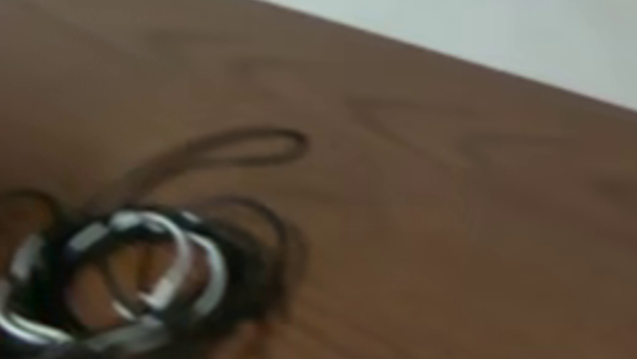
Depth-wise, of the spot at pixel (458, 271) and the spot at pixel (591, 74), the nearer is the spot at pixel (458, 271).
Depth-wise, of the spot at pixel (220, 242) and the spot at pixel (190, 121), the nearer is the spot at pixel (220, 242).
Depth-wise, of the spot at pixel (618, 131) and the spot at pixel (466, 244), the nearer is the spot at pixel (466, 244).
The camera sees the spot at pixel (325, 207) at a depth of 52.3 cm.
